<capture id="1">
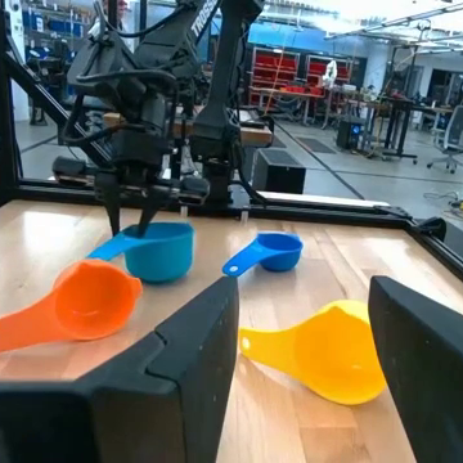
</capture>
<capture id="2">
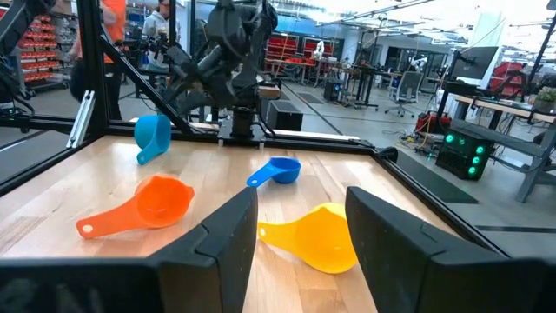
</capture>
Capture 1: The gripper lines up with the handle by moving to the left.
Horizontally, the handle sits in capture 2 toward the left.
